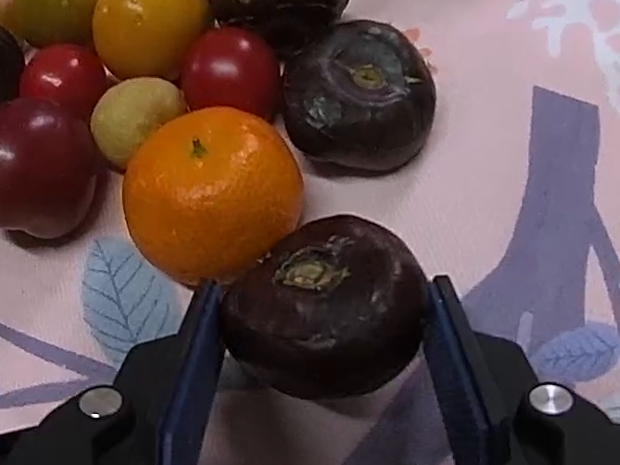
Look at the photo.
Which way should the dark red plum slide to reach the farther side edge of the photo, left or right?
right
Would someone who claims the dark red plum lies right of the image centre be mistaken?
yes
